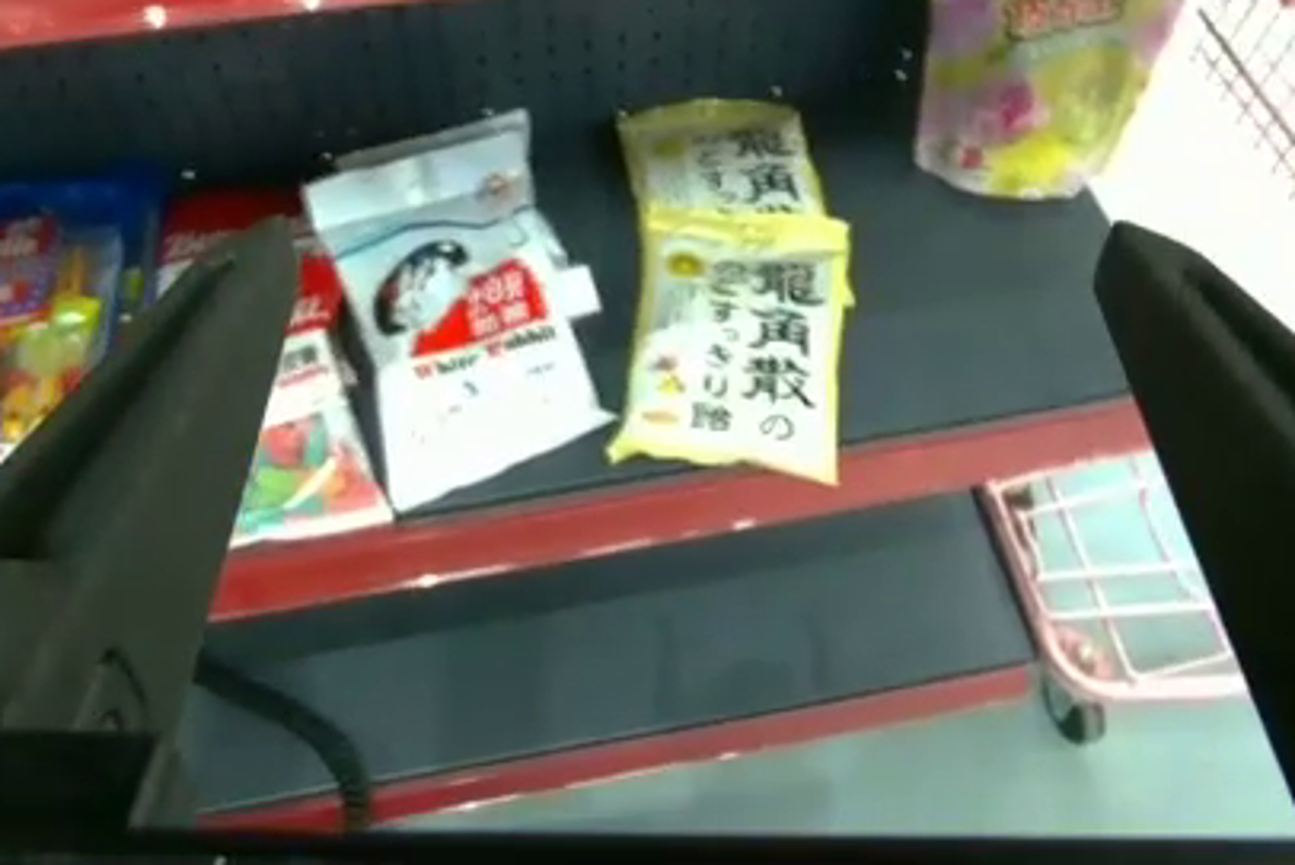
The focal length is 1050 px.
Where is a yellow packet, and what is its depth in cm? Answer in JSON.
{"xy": [747, 272], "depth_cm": 68.4}
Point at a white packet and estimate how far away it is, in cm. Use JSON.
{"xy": [419, 221], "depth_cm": 66.7}
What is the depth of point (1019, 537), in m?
1.041
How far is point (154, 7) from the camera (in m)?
0.275
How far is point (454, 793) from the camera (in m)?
0.912
